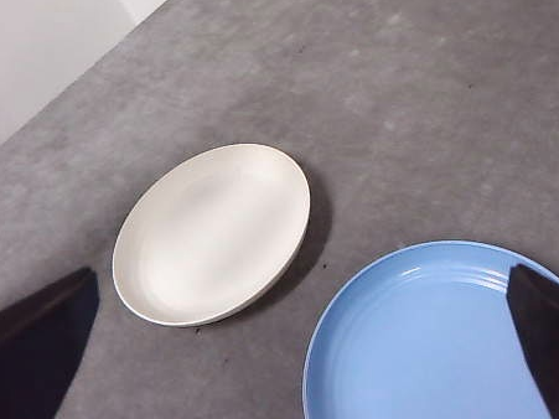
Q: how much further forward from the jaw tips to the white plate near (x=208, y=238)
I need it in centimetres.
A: 37.0 cm
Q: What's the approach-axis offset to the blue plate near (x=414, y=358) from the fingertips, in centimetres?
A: 21.2 cm
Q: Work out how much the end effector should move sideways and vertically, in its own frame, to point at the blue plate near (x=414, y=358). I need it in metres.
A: right 0.079 m, down 0.210 m
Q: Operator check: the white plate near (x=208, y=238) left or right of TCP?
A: left
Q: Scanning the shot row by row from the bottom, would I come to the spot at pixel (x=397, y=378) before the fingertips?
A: yes
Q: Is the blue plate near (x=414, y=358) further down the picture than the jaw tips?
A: yes
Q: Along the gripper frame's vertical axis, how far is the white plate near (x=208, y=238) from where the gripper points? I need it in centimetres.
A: down 20.5 cm
